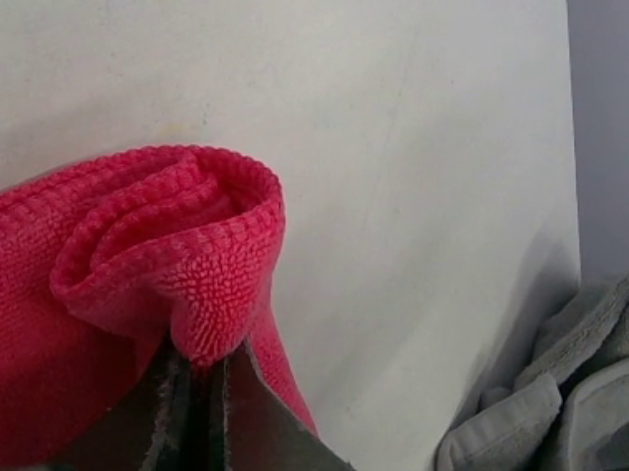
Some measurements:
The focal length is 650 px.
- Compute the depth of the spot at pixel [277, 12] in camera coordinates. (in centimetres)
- From the look of it, the spot at pixel [277, 12] is 20.1 centimeters from the camera.
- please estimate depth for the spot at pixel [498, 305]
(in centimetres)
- In camera coordinates, the spot at pixel [498, 305] has a depth of 38.2 centimeters.
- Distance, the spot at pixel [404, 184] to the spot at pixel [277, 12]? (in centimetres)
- The vector from the spot at pixel [404, 184] to the spot at pixel [277, 12] has a length of 10.2 centimeters.
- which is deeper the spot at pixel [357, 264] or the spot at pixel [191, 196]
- In this photo, of the spot at pixel [357, 264] and the spot at pixel [191, 196], the more distant one is the spot at pixel [357, 264].
